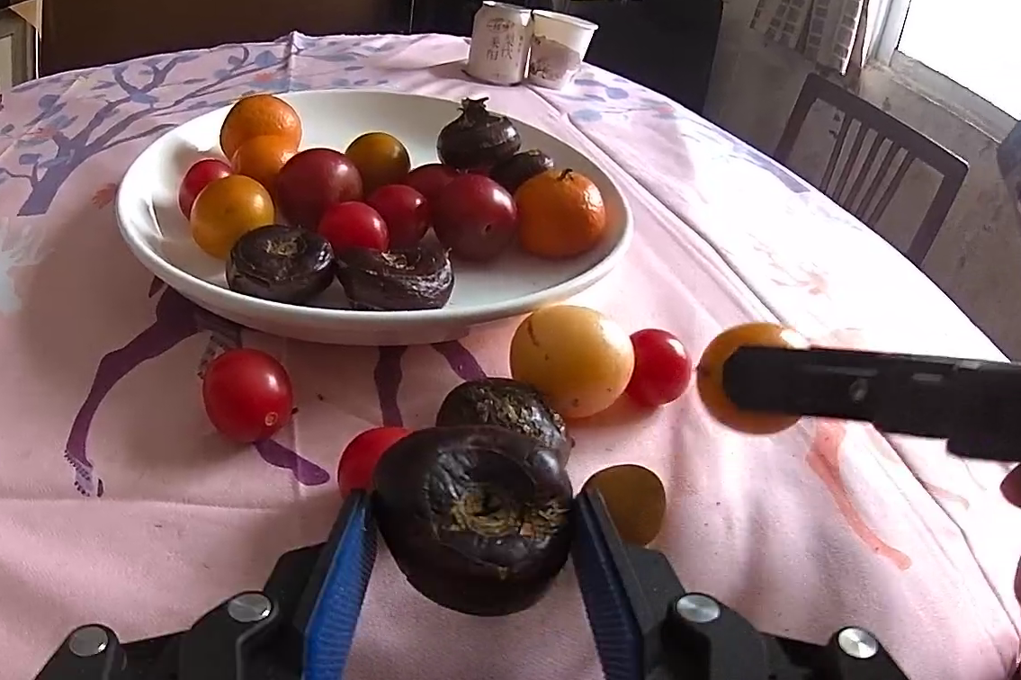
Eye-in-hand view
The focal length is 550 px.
Nudging the white plate at pixel (x=142, y=211) so it sits further from the image's vertical centre line means moving it which way, left or right? Return JSON.
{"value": "left"}
By the rule that equal-sized things look smaller with distance, which of two equal-sized objects at these positions would seem smallest, the paper cup at pixel (x=561, y=37) or the dark chestnut at pixel (x=471, y=504)? Return JSON.
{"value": "the paper cup"}
If two balls were rolled at equal speed straight from the camera, one to the paper cup at pixel (x=561, y=37) and one to the yellow fruit at pixel (x=567, y=349), which object would be hit first, the yellow fruit at pixel (x=567, y=349) or the paper cup at pixel (x=561, y=37)? Return JSON.
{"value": "the yellow fruit"}
